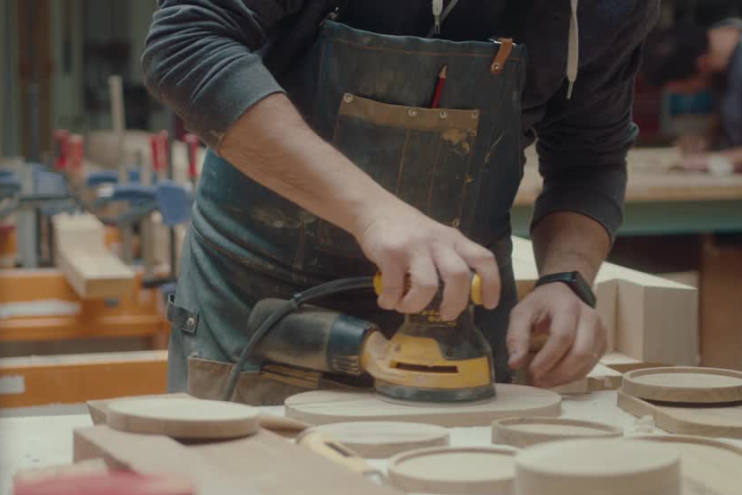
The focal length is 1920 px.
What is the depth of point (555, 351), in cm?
232.2
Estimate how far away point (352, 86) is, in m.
2.34
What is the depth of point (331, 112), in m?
2.37
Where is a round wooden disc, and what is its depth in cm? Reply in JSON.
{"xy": [421, 413], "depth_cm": 209.7}
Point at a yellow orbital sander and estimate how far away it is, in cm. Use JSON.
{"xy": [368, 347], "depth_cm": 227.0}
